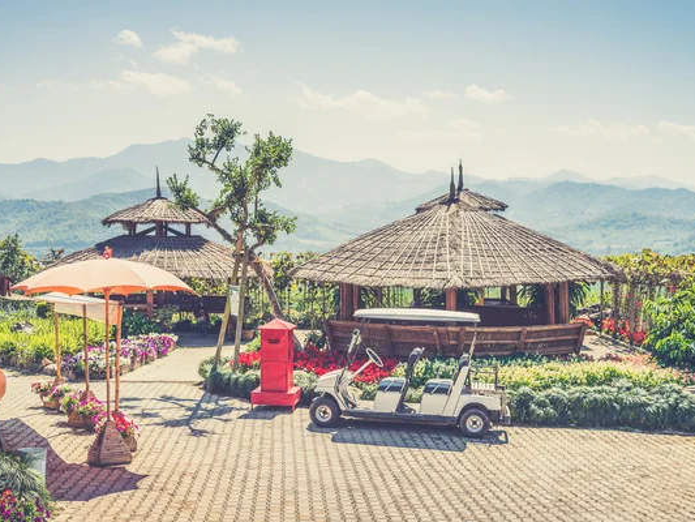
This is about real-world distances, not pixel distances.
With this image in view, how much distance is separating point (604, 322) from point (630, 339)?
2.21 metres

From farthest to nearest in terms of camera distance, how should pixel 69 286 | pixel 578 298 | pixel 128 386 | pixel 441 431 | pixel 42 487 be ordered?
pixel 578 298, pixel 128 386, pixel 441 431, pixel 69 286, pixel 42 487

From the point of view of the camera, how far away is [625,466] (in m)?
10.8

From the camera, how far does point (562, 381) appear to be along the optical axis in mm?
13914

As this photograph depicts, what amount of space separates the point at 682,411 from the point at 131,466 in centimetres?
934

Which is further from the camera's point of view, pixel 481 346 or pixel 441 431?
pixel 481 346

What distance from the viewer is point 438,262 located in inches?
684

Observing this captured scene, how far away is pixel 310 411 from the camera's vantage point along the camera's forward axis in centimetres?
1267

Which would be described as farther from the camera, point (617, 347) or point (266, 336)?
point (617, 347)

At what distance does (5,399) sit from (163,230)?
12.7 m

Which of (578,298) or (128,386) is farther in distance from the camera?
(578,298)

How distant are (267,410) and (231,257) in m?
13.2

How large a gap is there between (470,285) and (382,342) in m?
2.48

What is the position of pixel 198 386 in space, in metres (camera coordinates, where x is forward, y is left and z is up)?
(15.93, 3.21, -2.72)

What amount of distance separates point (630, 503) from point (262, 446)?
5.31 m

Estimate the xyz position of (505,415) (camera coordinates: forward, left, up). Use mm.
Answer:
(12318, -2650, -2595)

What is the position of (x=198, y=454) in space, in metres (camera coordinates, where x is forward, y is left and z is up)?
(10.86, 2.19, -2.85)

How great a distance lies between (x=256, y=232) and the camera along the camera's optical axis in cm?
1592

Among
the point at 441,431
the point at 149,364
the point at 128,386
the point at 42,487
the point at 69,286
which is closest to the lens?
the point at 42,487

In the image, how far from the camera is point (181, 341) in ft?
75.5

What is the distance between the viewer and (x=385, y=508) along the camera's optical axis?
8.82 meters

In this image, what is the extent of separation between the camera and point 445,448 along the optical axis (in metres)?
11.6

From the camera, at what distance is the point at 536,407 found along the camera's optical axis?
13.0 metres
